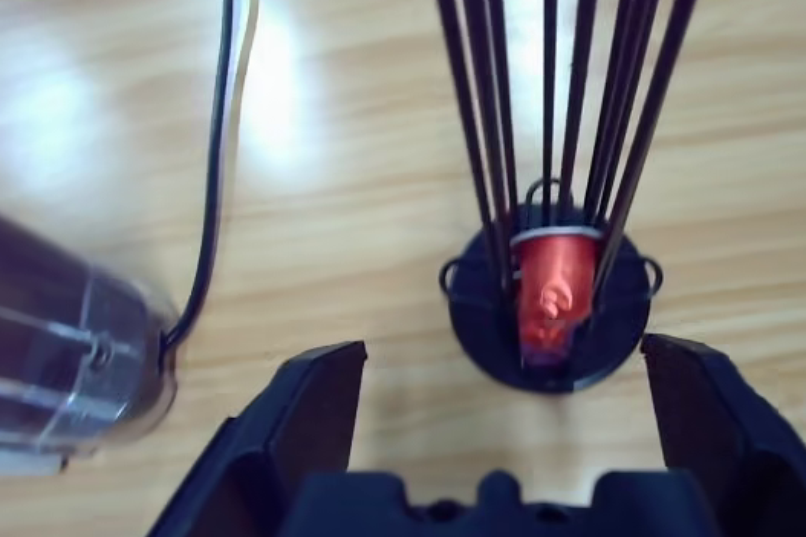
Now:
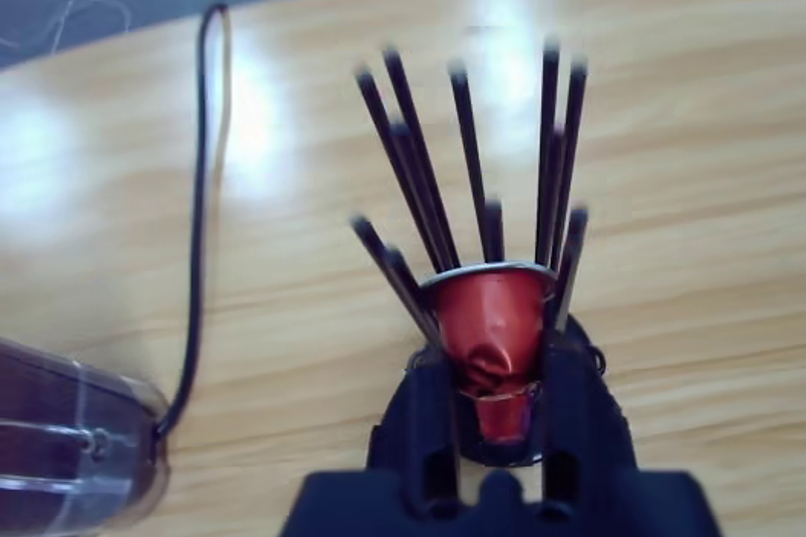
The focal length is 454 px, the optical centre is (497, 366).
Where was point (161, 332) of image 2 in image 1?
[176, 239]
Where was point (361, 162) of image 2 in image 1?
[394, 67]
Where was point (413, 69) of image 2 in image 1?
out of view
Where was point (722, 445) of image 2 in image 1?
[790, 378]
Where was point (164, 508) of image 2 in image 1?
[170, 424]
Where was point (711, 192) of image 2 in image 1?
[783, 104]
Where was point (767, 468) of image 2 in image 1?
out of view
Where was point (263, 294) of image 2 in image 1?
[284, 203]
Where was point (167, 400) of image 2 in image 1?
[178, 309]
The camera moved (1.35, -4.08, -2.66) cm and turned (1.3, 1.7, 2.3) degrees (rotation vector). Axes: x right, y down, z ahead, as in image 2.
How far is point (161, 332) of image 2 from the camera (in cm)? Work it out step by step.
In image 1: (176, 239)
Lens distortion: small
Without the rotation = (176, 239) rotated by (-1.3, -1.7, -2.3) degrees = (153, 261)
Shift in y = 261 - 332 = -71 px
Pixels from centre = 261 - 366 = -105 px
Depth = (focal length × move down - pixels from centre × move ahead) / shift = (454 × (-4.08) - (-105) × (-2.66)) / (-71) = (-1852.32 - 279.3) / (-71) = -2131.62 / (-71) = 30.0 cm
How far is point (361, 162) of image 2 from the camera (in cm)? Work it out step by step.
In image 1: (394, 67)
Lens distortion: small
Without the rotation = (394, 67) rotated by (-1.3, -1.7, -2.3) degrees = (370, 84)
Shift in y = 84 - 162 = -78 px
Pixels from centre = 84 - 366 = -282 px
Depth = (focal length × move down - pixels from centre × move ahead) / shift = (454 × (-4.08) - (-282) × (-2.66)) / (-78) = (-1852.32 - 750.12) / (-78) = -2602.44 / (-78) = 33.4 cm
